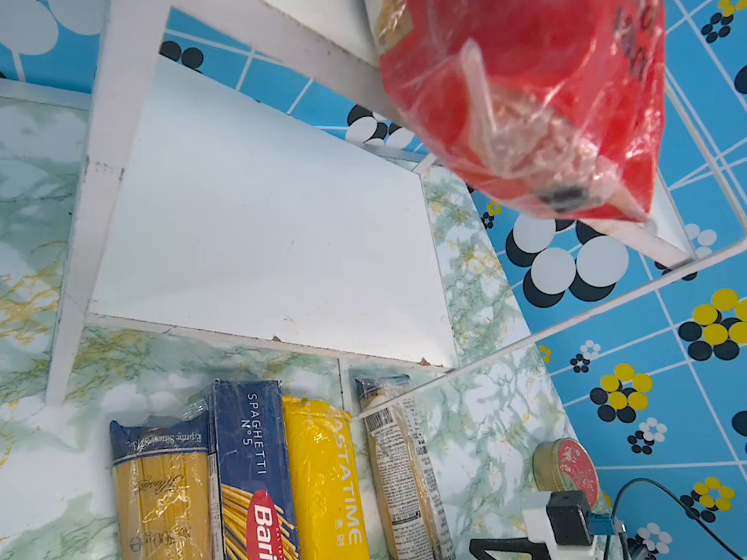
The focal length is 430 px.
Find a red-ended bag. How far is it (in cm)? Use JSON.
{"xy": [523, 70], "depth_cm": 8.3}
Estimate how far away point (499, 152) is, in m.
0.09
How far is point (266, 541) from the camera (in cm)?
35.0
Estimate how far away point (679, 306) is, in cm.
65.4
